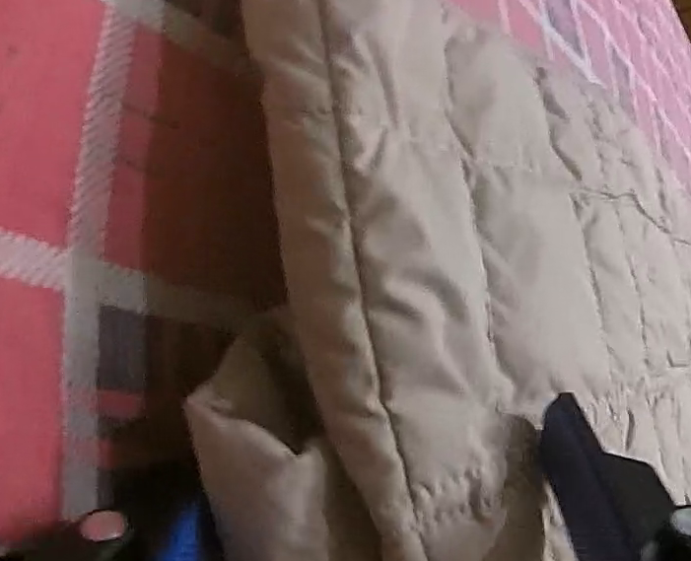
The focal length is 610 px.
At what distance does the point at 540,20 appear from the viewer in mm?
260

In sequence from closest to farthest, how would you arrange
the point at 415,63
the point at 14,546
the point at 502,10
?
the point at 14,546, the point at 415,63, the point at 502,10

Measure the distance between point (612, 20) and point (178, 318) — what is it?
1.228ft

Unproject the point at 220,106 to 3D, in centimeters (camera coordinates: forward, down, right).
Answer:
(12.4, -3.7, -2.7)

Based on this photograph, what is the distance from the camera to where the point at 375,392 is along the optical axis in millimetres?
95

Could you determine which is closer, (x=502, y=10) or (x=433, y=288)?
(x=433, y=288)

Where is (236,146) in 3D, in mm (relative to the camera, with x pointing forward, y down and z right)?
(126, -28, -24)

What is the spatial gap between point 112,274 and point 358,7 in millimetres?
67

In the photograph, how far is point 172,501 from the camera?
0.092 meters

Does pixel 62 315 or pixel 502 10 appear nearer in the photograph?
pixel 62 315

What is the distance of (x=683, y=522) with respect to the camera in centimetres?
7.4

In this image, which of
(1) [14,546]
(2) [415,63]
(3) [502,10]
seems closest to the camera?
(1) [14,546]

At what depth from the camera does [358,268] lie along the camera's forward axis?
0.098m

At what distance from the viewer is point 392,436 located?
94 millimetres

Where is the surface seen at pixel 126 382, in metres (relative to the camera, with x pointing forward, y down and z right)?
(0.103, 0.018, -0.040)

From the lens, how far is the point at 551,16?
0.272m

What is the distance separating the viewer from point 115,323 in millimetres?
103

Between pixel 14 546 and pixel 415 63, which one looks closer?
pixel 14 546

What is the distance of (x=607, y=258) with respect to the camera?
17.4 centimetres

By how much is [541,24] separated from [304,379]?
0.747 ft

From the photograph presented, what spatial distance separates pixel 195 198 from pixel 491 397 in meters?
0.069

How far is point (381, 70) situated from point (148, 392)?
74 millimetres
